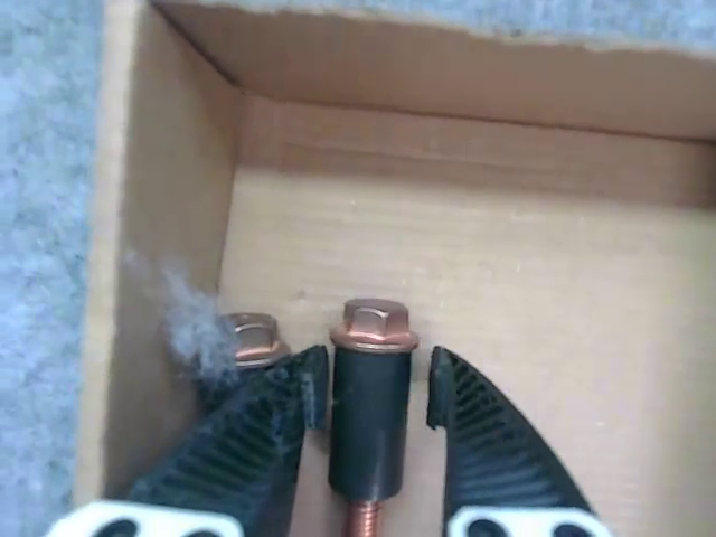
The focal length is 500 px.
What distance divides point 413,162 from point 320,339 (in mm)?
50

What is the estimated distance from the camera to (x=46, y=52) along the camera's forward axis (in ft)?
0.407

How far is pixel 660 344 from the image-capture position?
0.130 m

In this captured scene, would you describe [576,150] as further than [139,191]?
Yes

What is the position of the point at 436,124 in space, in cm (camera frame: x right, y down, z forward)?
(1.6, -3.6, 12.5)

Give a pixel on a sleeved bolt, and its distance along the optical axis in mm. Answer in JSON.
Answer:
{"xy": [369, 431], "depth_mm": 109}

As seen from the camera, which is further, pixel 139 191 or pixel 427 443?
pixel 427 443

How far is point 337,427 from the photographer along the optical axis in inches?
4.43

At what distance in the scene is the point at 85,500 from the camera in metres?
0.077

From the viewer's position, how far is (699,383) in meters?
0.131

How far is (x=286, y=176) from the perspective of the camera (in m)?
0.125

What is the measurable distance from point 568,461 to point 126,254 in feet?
0.383

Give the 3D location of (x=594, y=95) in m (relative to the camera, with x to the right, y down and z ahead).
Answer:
(0.044, -0.034, 0.099)

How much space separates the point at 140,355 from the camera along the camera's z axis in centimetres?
8.5

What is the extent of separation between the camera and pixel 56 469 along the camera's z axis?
130 millimetres

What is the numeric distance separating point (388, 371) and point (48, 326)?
8.8cm

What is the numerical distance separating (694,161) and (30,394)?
178mm

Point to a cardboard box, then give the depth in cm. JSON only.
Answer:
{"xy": [448, 145], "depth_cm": 12.6}
